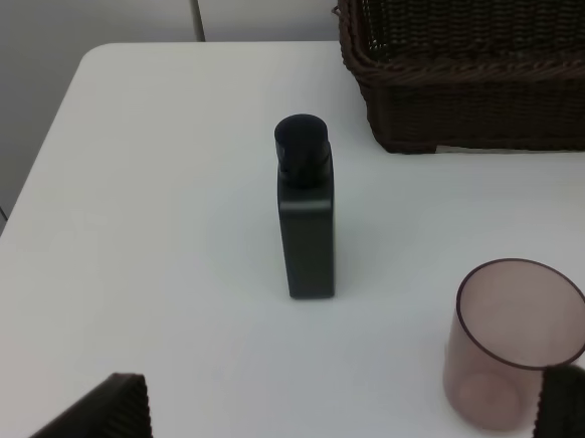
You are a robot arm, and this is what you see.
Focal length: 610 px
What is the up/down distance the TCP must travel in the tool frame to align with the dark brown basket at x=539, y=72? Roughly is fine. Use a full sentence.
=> In the gripper's frame, the dark brown basket at x=539, y=72 sits relative to its pointing line, up or down, at 13 mm up.
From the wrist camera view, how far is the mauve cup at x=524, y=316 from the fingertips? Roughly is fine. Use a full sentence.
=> Distance from the claw tips to the mauve cup at x=524, y=316 is estimated at 251 mm.
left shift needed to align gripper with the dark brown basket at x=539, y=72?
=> No.
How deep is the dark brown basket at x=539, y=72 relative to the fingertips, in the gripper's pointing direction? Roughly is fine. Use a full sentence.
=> Along where the gripper points, the separation between its tips and the dark brown basket at x=539, y=72 is 349 mm.
